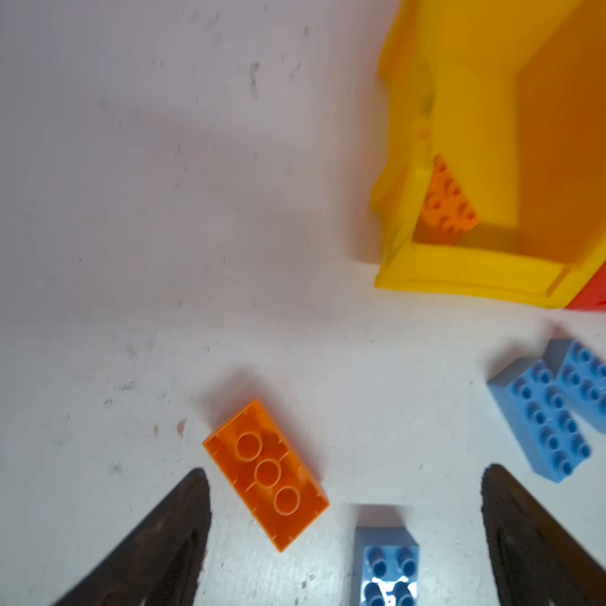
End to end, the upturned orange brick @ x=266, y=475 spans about 0.065 meters.
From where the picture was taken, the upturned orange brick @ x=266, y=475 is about 0.174 meters away.
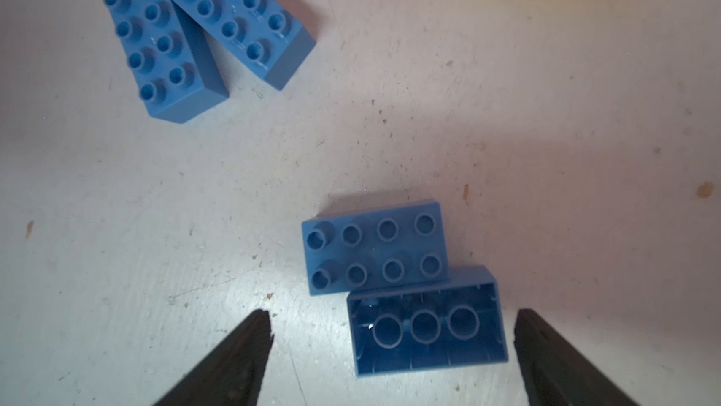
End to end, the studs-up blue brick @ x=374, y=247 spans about 0.063 meters.
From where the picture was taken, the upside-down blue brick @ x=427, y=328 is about 0.123 meters away.
